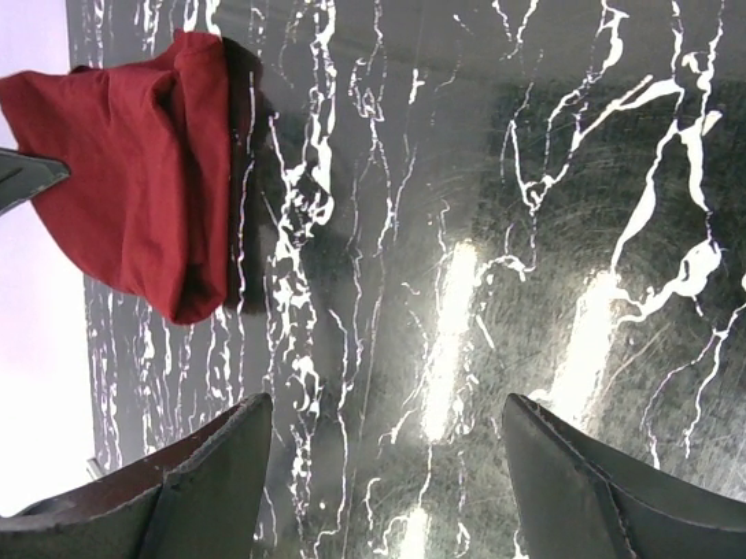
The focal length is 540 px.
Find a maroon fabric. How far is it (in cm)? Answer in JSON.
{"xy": [137, 215], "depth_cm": 47.0}
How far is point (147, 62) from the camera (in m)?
0.460
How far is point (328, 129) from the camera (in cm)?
32.0
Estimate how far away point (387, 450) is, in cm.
32.7
